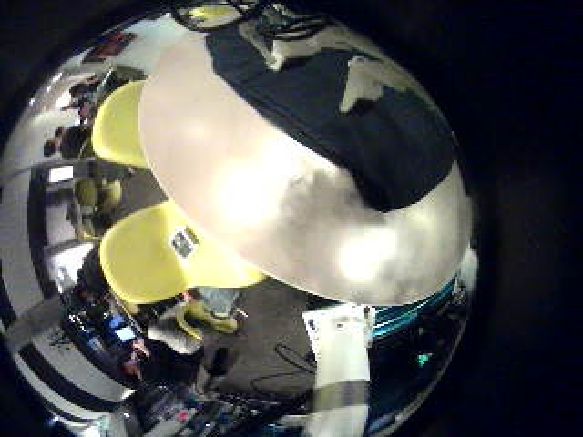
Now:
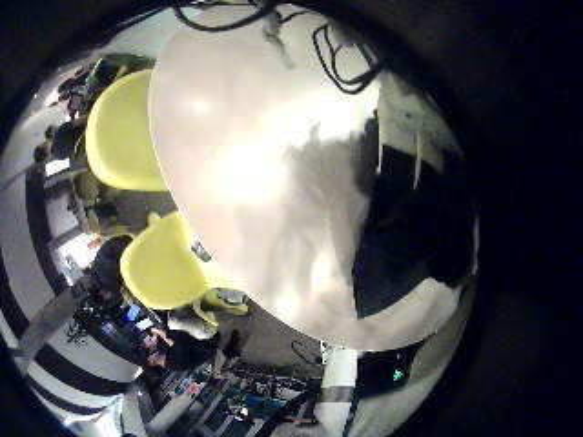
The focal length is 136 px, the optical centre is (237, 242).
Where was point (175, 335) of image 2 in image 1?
[156, 348]
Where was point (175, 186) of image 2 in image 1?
[149, 139]
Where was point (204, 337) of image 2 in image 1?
[187, 352]
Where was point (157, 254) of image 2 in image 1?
[138, 243]
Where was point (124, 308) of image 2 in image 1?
[108, 318]
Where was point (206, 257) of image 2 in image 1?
[186, 250]
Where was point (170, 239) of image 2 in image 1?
[152, 231]
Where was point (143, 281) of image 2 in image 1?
[120, 269]
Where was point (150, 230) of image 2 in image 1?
[134, 216]
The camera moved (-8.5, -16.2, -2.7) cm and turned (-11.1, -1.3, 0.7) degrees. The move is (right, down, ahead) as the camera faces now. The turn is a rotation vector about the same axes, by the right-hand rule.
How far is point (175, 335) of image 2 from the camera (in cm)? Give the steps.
Match in image 1: (156, 348)
Lens distortion: too large to triangulate
Depth ≈ 99.7 cm
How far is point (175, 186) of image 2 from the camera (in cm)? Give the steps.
Match in image 1: (149, 139)
Lens distortion: too large to triangulate
Depth ≈ 19.4 cm
